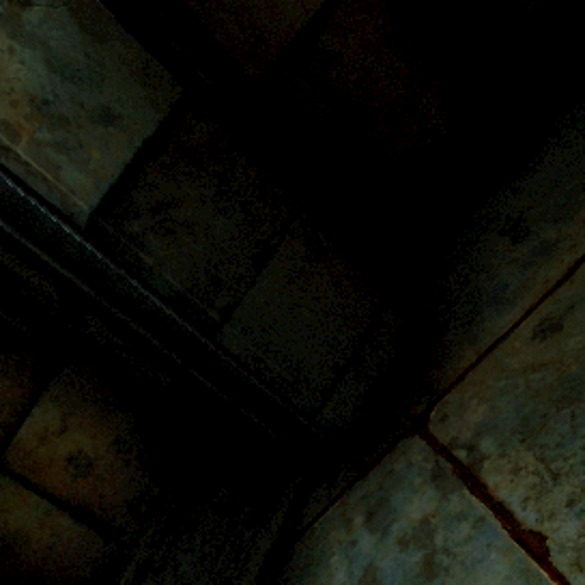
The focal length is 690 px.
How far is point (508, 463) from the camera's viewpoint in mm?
1488

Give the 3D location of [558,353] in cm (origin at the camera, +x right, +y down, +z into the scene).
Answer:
(61, 16, 161)

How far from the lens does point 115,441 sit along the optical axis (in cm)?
179

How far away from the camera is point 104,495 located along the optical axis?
175cm

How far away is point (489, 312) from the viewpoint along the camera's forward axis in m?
1.87

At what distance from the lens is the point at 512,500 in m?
1.41

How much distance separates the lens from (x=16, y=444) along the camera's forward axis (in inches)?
64.3

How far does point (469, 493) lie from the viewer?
150 centimetres

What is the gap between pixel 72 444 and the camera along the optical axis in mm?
1720

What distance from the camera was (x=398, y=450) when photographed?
68.9 inches
